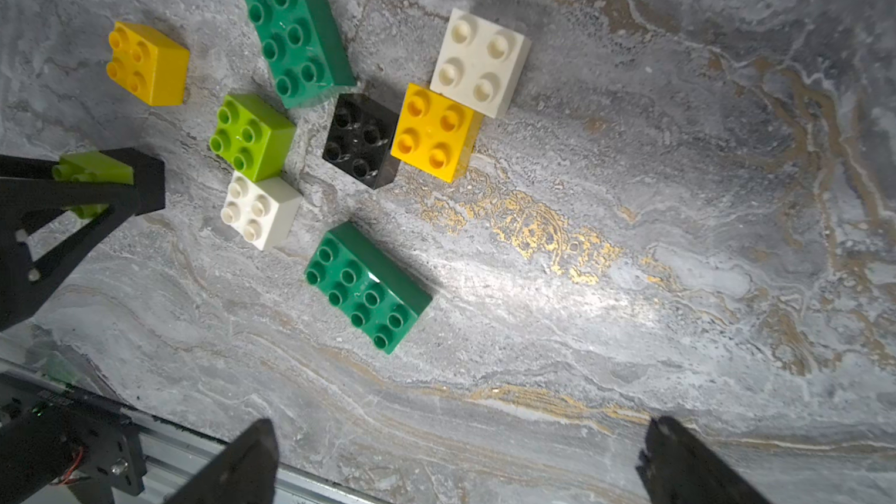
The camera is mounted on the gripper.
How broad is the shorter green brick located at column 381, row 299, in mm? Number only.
36
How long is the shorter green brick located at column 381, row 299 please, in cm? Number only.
6.1
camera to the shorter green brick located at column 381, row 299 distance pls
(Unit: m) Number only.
0.200
